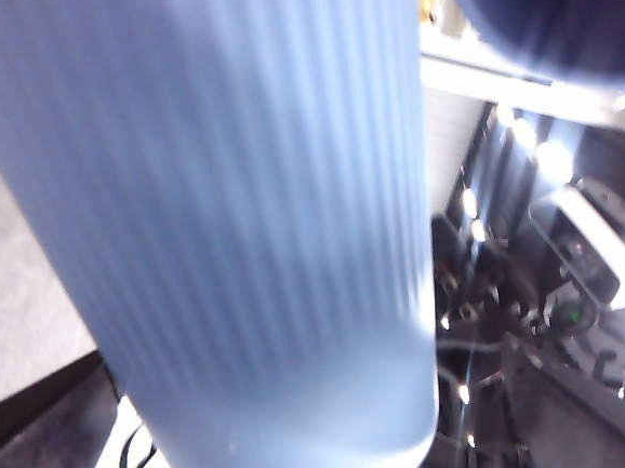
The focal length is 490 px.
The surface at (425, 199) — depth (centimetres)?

I'd say 8.4 centimetres.

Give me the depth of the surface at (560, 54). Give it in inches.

Looks like 6.0 inches.

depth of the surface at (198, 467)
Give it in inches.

About 3.8 inches from the camera.

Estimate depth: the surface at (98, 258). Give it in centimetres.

Depth: 7.2 centimetres.

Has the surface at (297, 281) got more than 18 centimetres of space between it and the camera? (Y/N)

N

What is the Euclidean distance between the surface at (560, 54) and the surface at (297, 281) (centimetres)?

About 12.9 centimetres.

